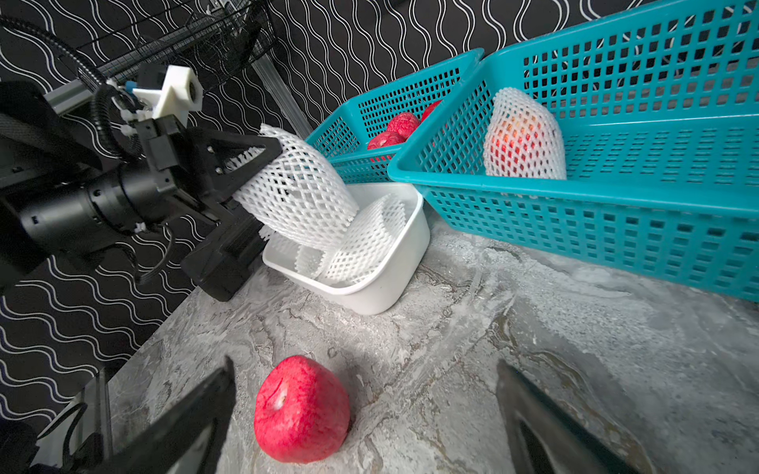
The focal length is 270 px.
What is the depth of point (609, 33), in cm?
28.0
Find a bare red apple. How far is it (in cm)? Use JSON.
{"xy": [302, 410], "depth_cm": 19.7}
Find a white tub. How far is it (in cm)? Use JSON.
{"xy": [389, 286], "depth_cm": 27.6}
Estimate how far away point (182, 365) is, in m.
0.425
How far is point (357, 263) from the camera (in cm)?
32.2
